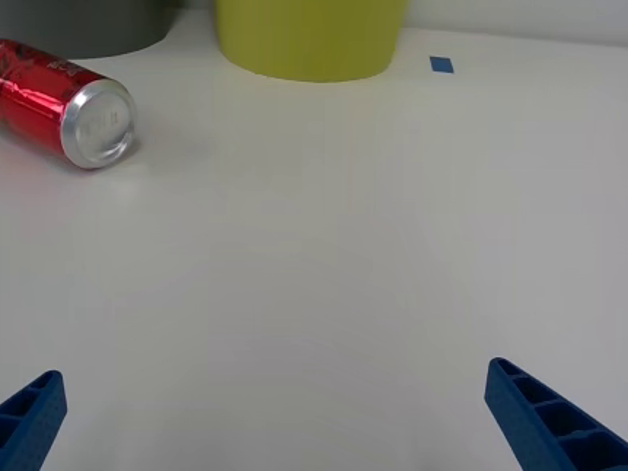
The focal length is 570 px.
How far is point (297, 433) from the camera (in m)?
0.200
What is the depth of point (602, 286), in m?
0.274
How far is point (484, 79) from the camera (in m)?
0.489
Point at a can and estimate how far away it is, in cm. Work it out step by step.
Position in the image: (85, 118)
Edge pixels: (30, 140), (69, 62)
Size in pixels = √((69 − 30)² + (140 − 62)²) = 87 px
Physical size ≈ 5.0 cm
Distance = focal length × physical size ÷ size in pixels = 570 × 5.0 ÷ 87 = 32.8 cm
